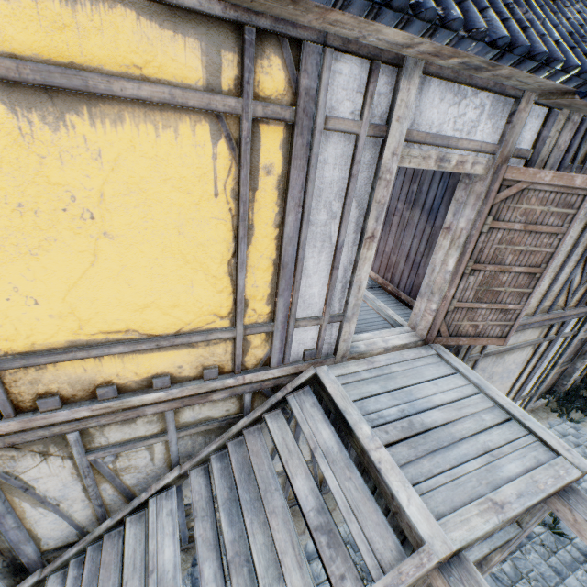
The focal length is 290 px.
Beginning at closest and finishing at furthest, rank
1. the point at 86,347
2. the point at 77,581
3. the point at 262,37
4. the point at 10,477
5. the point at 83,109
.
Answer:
the point at 83,109
the point at 262,37
the point at 86,347
the point at 10,477
the point at 77,581

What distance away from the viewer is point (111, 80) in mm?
1589

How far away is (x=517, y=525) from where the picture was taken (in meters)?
2.80

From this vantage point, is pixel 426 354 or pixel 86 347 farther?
pixel 426 354

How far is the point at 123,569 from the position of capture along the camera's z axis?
2732mm

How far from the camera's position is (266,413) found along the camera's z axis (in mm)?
3158

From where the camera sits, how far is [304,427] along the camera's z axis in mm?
2820

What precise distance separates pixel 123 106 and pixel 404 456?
3.18 m

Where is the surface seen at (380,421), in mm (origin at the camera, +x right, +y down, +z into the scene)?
(808, 1193, 2736)

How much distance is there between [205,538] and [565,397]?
9330 millimetres

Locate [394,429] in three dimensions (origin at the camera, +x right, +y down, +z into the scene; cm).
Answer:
(92, 124, 268)

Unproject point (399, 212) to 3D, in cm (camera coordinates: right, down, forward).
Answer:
(182, -139, 504)

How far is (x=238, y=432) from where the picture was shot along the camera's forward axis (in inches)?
124

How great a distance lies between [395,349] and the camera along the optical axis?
3785 millimetres

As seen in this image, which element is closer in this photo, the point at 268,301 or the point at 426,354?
the point at 268,301

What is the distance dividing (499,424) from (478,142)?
106 inches

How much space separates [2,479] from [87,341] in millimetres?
1511

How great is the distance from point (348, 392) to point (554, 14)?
11.8 feet

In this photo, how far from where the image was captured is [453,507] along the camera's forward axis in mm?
2139

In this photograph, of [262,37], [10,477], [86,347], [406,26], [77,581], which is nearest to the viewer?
[406,26]

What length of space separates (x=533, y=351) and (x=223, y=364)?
19.8 ft

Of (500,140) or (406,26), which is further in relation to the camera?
(500,140)

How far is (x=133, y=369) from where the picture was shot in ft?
8.28
